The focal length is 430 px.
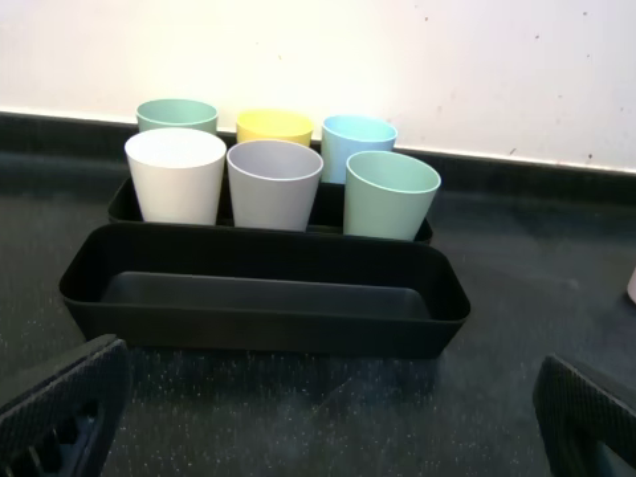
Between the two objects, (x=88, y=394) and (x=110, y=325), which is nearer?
(x=88, y=394)

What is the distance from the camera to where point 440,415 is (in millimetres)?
260

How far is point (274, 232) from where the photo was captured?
32.0 centimetres

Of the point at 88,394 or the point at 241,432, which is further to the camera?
the point at 241,432

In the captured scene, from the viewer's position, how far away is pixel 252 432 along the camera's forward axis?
234 mm

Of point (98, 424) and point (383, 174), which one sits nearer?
point (98, 424)

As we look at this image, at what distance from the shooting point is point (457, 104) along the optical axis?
0.478 meters

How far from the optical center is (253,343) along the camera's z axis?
272 mm

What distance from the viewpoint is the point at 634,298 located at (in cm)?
38.8

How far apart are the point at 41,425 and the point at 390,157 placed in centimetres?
33.7

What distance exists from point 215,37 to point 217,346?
312 millimetres

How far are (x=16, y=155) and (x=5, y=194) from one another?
8.3 centimetres

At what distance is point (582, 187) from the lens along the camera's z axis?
538 mm

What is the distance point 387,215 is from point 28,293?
0.883ft

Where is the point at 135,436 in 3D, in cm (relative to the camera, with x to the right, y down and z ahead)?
(-9.6, 10.5, 22.4)

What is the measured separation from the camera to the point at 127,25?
416mm

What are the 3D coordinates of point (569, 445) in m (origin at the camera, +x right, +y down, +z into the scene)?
(0.045, 0.037, 0.076)

